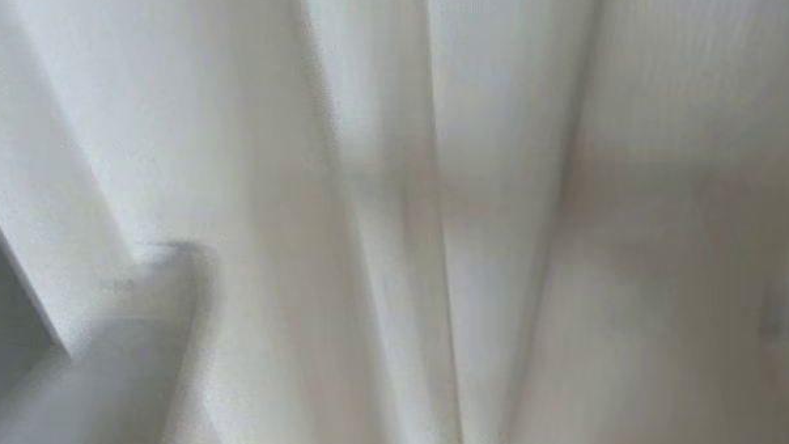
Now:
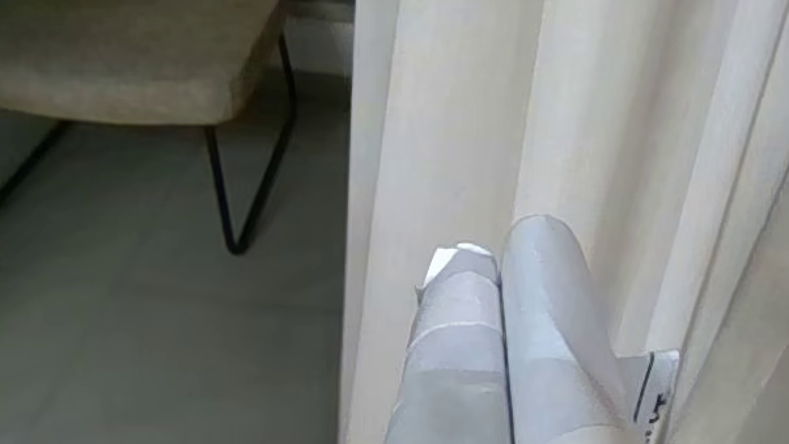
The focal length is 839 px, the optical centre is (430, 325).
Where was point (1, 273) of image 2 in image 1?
out of view
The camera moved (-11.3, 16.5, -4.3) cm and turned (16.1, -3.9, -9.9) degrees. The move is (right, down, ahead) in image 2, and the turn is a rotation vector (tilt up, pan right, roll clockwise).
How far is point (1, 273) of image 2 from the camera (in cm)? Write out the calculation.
Same point in image 1: out of view, so can't triangulate
Depth by eye ~ 171.0 cm
